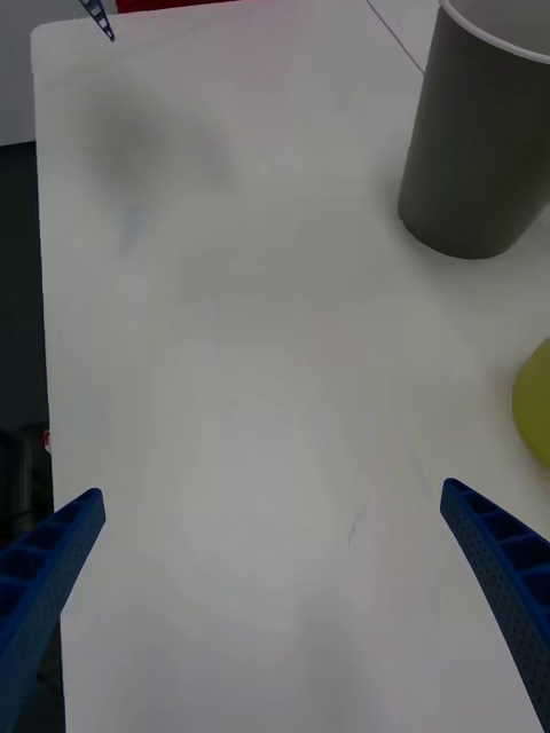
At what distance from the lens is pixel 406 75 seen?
70.7cm

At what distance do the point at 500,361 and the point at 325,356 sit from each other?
18.1 centimetres

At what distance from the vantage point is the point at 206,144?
60.9cm

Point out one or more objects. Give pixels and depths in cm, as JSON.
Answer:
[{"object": "green bin", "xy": [532, 396], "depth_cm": 40.0}]

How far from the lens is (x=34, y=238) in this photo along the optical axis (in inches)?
60.45

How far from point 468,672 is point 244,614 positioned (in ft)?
0.56

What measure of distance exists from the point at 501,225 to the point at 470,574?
0.35m

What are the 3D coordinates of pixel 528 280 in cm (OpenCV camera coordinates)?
(29.9, -10.4, 51.7)

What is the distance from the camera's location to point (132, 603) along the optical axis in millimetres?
340

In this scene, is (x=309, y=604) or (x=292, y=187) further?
(x=292, y=187)

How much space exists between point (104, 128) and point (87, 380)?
39.5cm

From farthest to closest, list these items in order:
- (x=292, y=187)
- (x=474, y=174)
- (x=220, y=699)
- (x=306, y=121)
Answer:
(x=306, y=121)
(x=292, y=187)
(x=474, y=174)
(x=220, y=699)

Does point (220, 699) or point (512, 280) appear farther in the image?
point (512, 280)

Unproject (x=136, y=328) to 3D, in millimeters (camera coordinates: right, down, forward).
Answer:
(-136, -43, 460)

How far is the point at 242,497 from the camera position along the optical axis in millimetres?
383

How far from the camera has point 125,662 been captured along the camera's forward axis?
0.32 metres

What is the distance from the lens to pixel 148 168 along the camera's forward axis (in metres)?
0.58

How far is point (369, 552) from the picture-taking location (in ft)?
1.20
